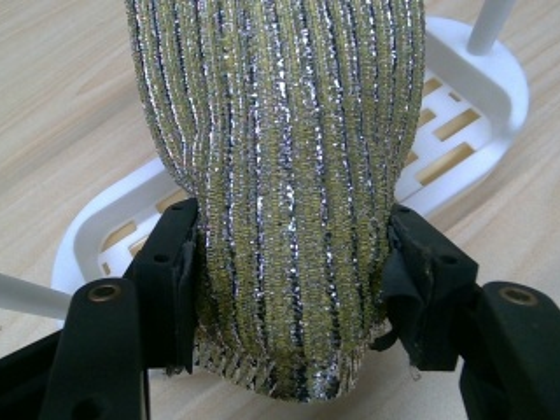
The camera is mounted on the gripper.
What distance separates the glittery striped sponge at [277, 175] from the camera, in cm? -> 7.7 cm
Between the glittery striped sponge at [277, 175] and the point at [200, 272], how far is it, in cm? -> 2.8 cm
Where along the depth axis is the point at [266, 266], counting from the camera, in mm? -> 78 mm
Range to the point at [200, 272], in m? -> 0.084 m
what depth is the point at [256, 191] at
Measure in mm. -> 78 mm
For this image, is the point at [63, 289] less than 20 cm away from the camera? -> yes
